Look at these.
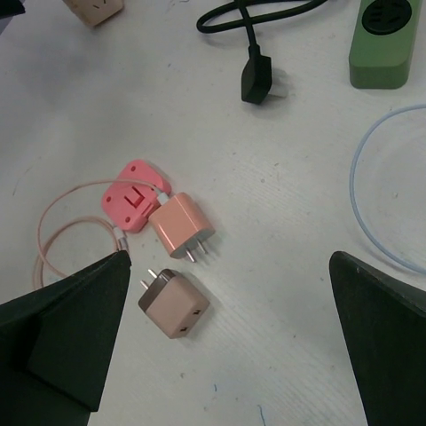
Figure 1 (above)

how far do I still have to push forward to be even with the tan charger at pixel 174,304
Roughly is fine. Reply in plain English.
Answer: The tan charger at pixel 174,304 lies ahead of the gripper tips, along the gripper axis, by 4 centimeters.
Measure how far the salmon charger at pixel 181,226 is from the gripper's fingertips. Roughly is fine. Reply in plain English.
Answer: The gap between the jaw tips and the salmon charger at pixel 181,226 is about 15 centimeters.
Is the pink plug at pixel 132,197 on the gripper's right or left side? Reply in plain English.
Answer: With the gripper as reference, the pink plug at pixel 132,197 sits to the left.
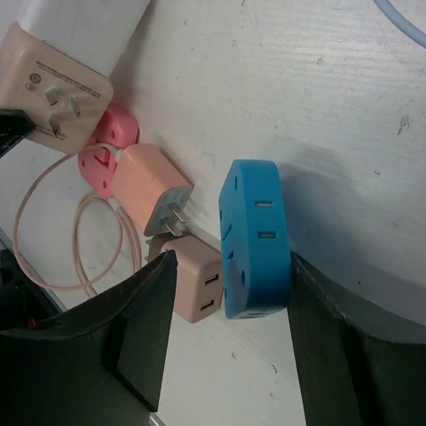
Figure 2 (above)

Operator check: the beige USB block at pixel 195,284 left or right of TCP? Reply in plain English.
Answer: Relative to the gripper, the beige USB block at pixel 195,284 is on the left.
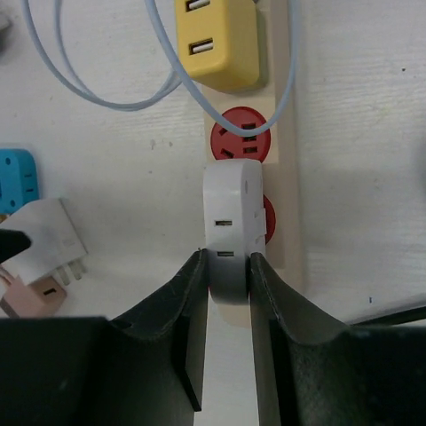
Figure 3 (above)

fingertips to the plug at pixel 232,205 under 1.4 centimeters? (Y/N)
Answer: N
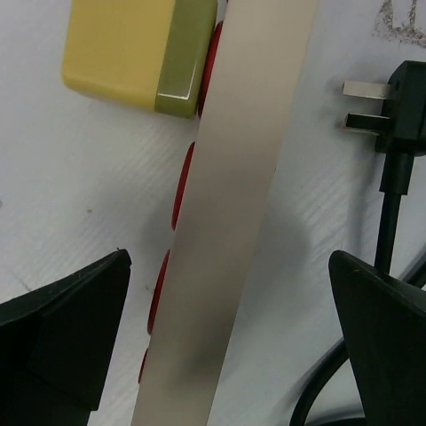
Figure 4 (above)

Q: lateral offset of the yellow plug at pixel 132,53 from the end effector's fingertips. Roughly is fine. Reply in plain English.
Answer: The TCP must translate sideways to align with the yellow plug at pixel 132,53, by 3 centimeters to the left.
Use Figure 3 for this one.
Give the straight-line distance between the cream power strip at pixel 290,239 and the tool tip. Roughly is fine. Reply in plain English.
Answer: The Euclidean distance from the gripper fingertips to the cream power strip at pixel 290,239 is 6 centimeters.
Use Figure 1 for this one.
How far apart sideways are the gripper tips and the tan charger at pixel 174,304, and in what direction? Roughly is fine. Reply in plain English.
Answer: Measured sideways from the fingers, the position of the tan charger at pixel 174,304 is 5 centimeters to the left.
